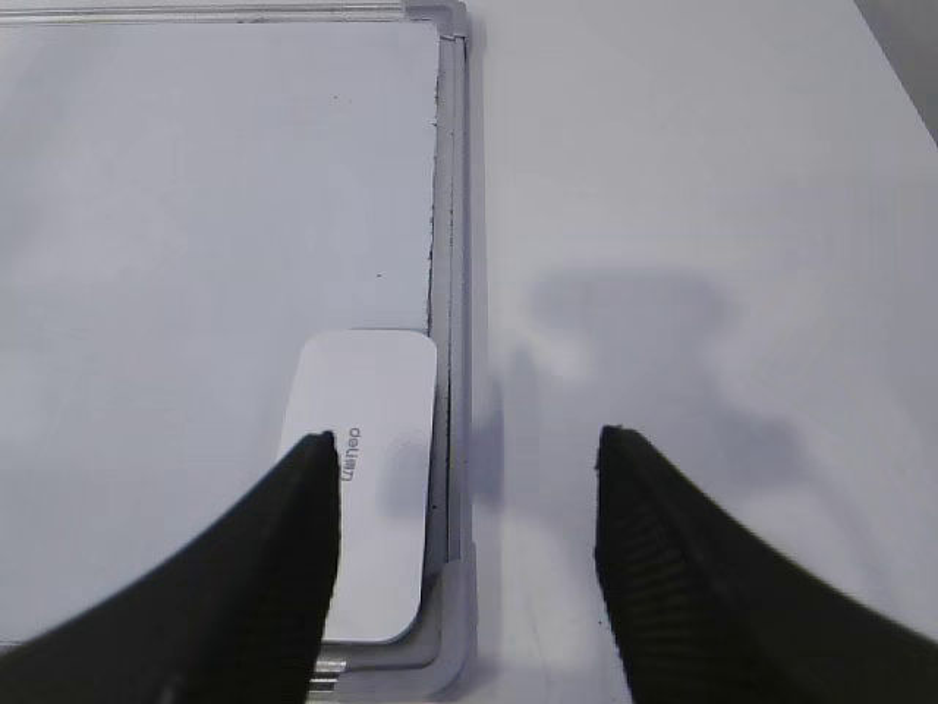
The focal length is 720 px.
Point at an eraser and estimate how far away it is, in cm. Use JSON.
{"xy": [367, 456], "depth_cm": 28.2}
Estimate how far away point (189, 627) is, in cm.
6.8
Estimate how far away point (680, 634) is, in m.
0.08
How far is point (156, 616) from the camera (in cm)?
6.9
